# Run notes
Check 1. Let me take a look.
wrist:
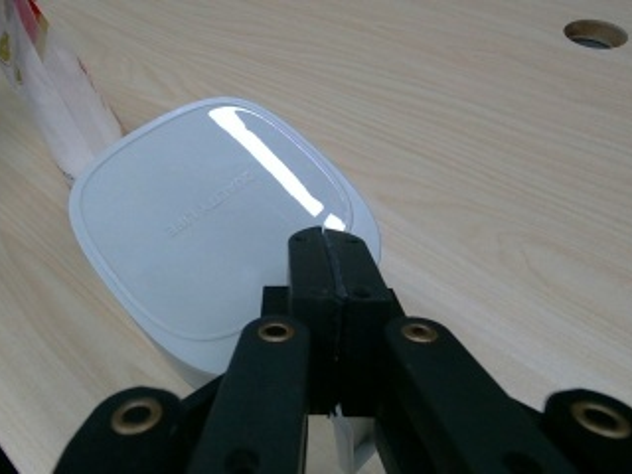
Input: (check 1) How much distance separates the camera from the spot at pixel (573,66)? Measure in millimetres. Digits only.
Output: 364
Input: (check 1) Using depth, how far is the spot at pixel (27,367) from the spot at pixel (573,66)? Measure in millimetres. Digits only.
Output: 447
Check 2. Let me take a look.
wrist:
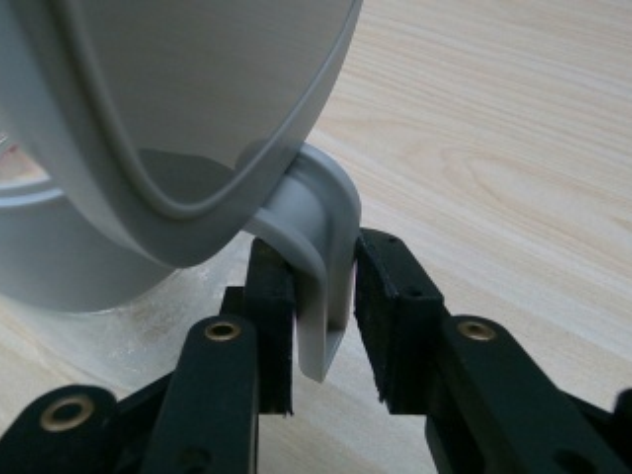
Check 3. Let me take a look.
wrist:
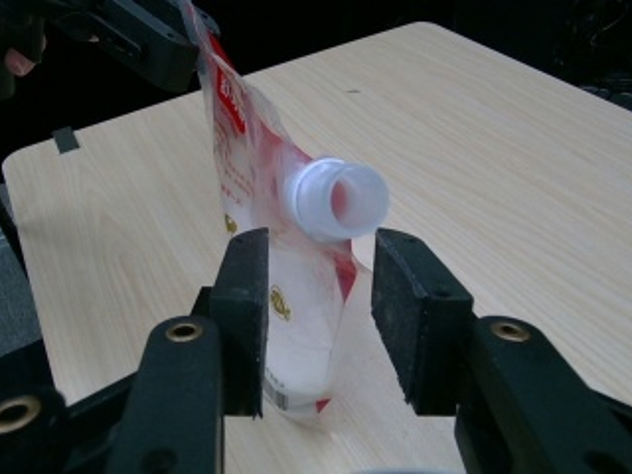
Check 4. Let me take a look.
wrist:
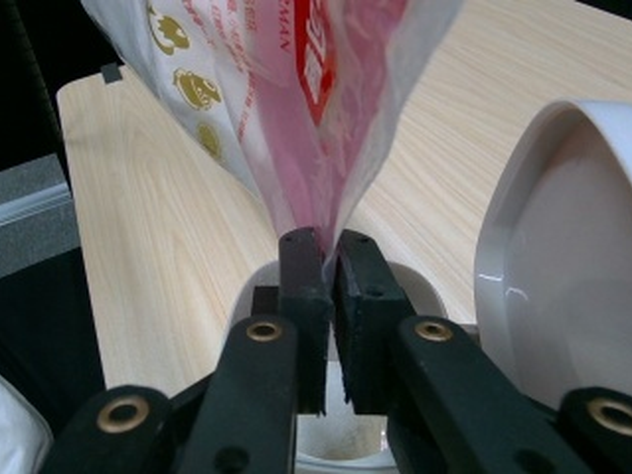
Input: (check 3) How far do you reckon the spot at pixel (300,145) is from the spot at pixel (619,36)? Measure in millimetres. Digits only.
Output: 1776
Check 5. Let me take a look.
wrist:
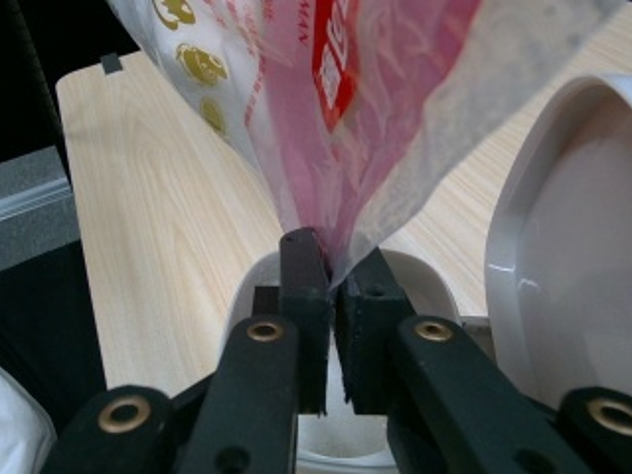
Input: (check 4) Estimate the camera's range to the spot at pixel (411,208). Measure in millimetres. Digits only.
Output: 319
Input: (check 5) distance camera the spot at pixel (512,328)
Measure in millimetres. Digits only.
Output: 128
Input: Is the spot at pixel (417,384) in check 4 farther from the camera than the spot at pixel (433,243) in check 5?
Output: no
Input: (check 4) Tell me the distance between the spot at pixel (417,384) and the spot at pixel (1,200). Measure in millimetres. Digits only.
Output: 1563
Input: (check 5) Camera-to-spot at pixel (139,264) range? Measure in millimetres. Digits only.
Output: 290
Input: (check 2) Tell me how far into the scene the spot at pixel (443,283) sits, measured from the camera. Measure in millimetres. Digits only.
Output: 178
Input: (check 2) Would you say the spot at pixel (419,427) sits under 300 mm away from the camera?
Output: yes
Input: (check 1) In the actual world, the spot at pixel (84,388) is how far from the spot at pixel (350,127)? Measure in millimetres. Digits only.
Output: 246
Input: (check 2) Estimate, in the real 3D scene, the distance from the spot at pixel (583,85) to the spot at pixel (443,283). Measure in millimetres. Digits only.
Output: 177
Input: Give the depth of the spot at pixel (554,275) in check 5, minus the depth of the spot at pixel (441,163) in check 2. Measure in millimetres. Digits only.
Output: -104
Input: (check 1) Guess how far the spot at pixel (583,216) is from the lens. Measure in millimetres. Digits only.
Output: 272
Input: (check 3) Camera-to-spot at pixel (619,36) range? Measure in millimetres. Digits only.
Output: 1650
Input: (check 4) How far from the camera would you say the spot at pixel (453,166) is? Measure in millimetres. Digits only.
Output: 346
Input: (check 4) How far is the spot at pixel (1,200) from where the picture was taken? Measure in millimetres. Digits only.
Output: 1261
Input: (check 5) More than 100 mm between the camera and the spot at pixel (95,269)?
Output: yes
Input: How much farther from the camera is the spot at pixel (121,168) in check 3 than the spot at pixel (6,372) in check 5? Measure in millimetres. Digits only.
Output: 95
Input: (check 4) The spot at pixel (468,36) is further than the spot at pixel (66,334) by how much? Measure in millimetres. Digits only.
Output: 131
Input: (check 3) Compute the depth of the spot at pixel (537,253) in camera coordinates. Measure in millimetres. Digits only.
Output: 344
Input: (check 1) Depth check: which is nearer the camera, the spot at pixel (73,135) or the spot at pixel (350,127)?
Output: spot at pixel (73,135)
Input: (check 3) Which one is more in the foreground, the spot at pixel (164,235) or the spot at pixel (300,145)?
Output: spot at pixel (164,235)
